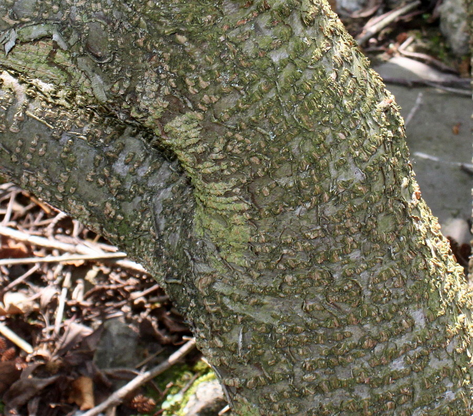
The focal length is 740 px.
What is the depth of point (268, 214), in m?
0.47
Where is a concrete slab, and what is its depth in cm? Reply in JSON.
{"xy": [435, 138], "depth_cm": 90.7}
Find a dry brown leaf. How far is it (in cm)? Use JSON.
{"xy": [25, 388], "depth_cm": 63.0}
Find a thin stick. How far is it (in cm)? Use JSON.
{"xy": [62, 303], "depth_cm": 70.1}
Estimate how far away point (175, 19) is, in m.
0.45
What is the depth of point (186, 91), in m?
0.46
